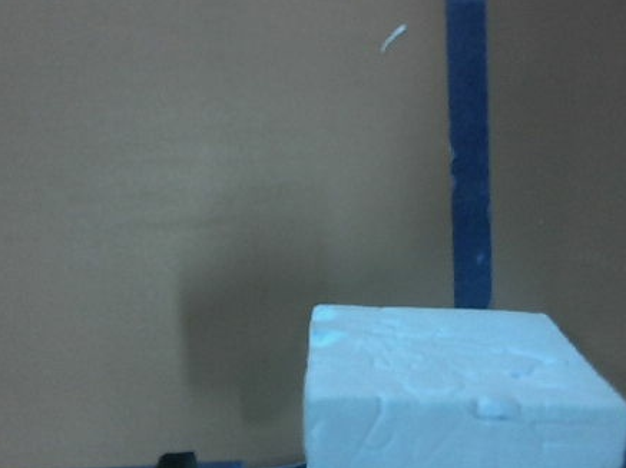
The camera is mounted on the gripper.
[request] Pick the farther one: the block located at (463, 438) or the surface at (88, 78).
[reply] The surface at (88, 78).
[request] Work out how far the surface at (618, 378) is from the camera's viewpoint. No need to be exact.
[reply] 18cm.
[request] Check whether the distance from the camera to the surface at (565, 172) exceeds 7cm.
[reply] Yes.
[request] Distance, the block located at (463, 438) to the surface at (567, 19)? No need to be exact.
[reply] 10cm.
[request] Compute the depth of the surface at (153, 229) in camera coordinates. No need to be exact.
[reply] 17cm.
